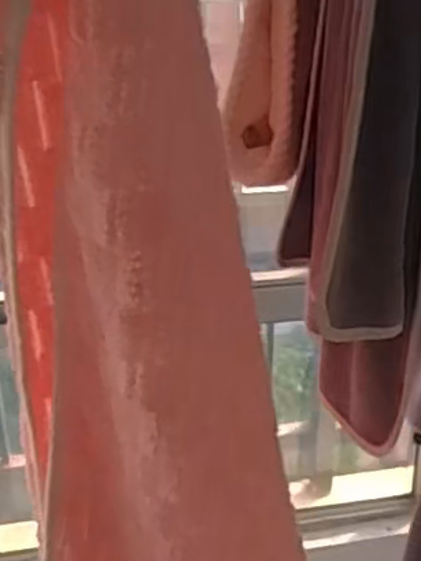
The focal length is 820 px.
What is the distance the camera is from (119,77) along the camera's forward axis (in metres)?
0.36

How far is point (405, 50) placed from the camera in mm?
469

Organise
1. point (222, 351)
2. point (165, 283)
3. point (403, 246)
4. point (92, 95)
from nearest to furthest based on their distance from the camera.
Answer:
point (92, 95) → point (165, 283) → point (222, 351) → point (403, 246)

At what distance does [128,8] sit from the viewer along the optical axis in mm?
355

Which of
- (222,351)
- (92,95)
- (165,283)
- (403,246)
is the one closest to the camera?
(92,95)

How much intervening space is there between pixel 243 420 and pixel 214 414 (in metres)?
0.03

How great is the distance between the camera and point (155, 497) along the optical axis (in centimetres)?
44.8

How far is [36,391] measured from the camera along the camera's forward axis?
1.523 ft

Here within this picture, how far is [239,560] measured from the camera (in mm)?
491

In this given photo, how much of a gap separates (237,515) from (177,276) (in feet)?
0.54

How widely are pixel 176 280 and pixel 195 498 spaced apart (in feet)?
0.43

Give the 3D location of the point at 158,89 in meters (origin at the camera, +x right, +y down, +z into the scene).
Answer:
(-0.022, -0.084, 0.375)

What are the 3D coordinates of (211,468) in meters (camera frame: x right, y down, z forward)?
(0.001, 0.104, 0.448)

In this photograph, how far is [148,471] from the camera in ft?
1.45

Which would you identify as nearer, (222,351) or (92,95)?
(92,95)

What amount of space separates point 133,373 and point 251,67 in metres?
0.31

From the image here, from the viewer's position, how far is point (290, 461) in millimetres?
2244

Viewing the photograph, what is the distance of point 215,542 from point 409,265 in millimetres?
211

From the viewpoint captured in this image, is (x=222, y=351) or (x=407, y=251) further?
(x=407, y=251)

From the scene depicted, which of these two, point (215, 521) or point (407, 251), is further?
point (407, 251)

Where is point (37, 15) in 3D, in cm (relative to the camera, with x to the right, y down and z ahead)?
(-7.6, -11.8, 38.8)

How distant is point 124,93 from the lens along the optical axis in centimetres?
36.2

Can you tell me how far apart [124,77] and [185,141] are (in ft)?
0.16
